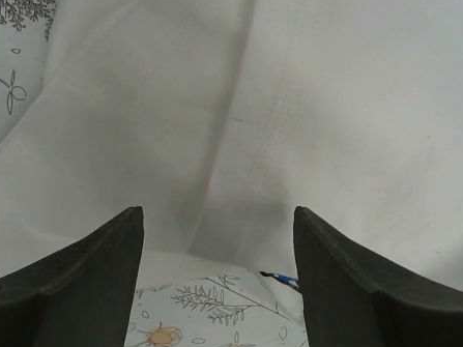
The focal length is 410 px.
Before grasping the white cloth seen at [384, 83], does the gripper need to go left?
No
How far ahead of the fingertips is the white cloth seen at [384, 83], measured along the gripper's pointing direction?
Estimated 34 mm.
